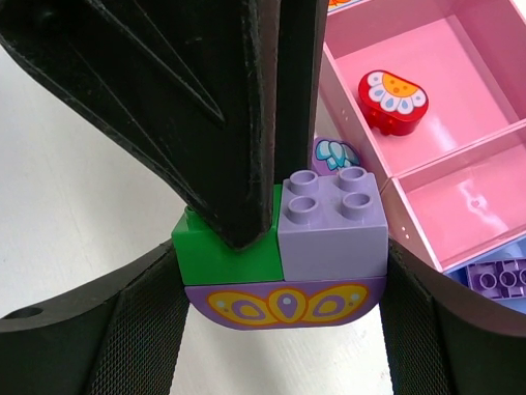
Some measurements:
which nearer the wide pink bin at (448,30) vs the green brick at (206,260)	the green brick
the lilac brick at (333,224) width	3 centimetres
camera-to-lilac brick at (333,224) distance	12 centimetres
